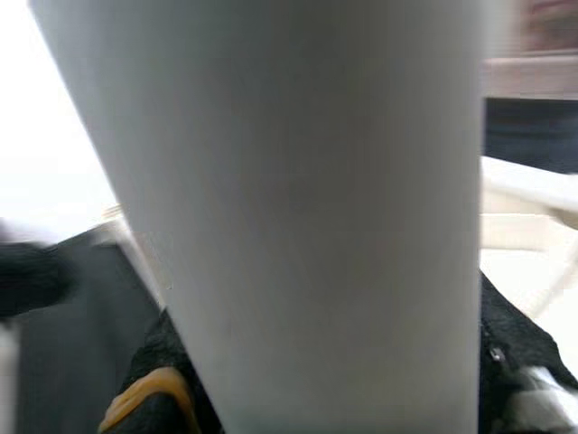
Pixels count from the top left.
1. is the leg at [298, 207] closer than 3cm to the camera
(yes/no)
no
2. Range to the spot at pixel [269, 103]? Measure in cm. Round it. Tell me briefly.
The spot at pixel [269, 103] lies at roughly 4cm from the camera.
3. what depth is the spot at pixel [355, 227] at
Measure in cm. Round it. Tell me briefly.
Along the camera's viewing axis, the spot at pixel [355, 227] is 5cm out.
4. 7.8cm — is the spot at pixel [175, 410] closer than that to the camera? (yes/no)
yes
5. Say the depth of the spot at pixel [246, 134]. Measure in cm. Round it. Tell me briefly.
From where the picture was taken, the spot at pixel [246, 134] is about 5cm away.
